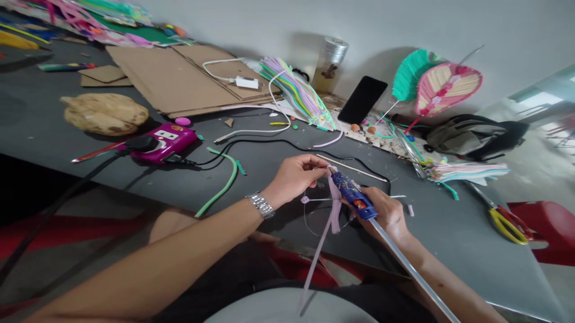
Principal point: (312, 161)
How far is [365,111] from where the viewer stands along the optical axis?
443mm

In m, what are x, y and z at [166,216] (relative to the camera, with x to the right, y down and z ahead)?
(-0.268, 0.135, 0.268)

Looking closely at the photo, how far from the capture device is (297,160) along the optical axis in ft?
0.840

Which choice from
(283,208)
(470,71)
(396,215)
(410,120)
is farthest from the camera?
(410,120)

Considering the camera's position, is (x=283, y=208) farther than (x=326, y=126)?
No

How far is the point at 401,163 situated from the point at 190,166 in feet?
1.679

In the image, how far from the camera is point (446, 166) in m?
0.396

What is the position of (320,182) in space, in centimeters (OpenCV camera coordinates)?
(1.6, 6.3, 32.0)

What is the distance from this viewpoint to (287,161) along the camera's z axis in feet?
0.826

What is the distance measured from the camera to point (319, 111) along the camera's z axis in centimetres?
38.7

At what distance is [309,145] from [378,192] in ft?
0.711

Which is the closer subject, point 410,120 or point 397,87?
point 397,87

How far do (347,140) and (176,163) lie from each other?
0.388m

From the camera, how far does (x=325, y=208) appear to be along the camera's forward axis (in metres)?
0.289

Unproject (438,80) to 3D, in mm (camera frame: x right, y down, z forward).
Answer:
(331, -281, 388)

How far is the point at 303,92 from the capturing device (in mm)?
392

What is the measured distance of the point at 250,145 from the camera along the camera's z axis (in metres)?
0.334

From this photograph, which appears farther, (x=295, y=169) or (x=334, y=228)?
(x=334, y=228)

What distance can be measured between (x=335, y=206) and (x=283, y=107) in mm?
375

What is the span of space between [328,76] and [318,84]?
1.62 inches

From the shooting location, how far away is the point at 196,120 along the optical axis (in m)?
0.339

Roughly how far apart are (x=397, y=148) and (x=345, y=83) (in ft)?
1.129

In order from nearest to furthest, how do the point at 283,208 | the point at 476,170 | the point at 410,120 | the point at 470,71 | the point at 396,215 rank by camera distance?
the point at 396,215, the point at 283,208, the point at 470,71, the point at 476,170, the point at 410,120
